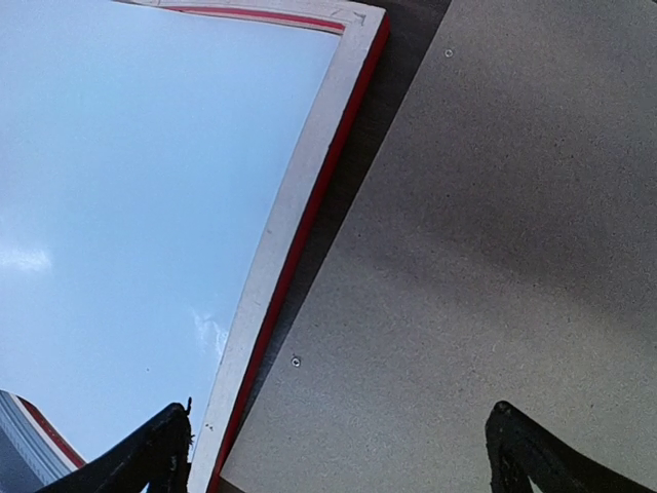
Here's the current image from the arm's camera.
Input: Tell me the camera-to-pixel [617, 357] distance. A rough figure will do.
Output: around 133 mm
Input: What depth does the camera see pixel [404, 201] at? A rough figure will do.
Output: around 160 mm
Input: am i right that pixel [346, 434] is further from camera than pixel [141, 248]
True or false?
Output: false
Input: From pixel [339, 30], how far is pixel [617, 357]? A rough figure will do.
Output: around 224 mm
